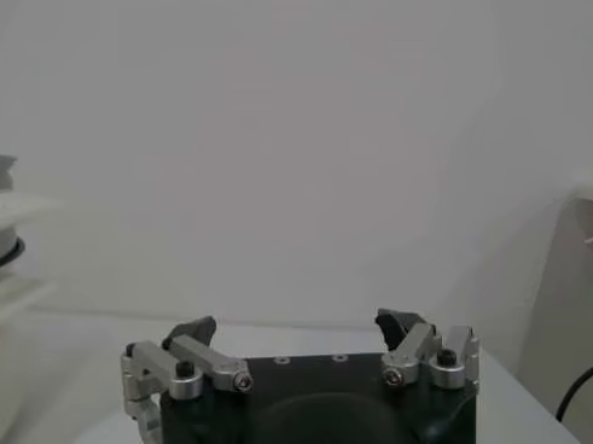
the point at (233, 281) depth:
55.6 centimetres
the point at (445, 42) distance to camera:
49.8 centimetres
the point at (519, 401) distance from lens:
40.7 centimetres
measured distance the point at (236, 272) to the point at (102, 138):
25.5 centimetres
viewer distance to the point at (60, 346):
45.6 centimetres
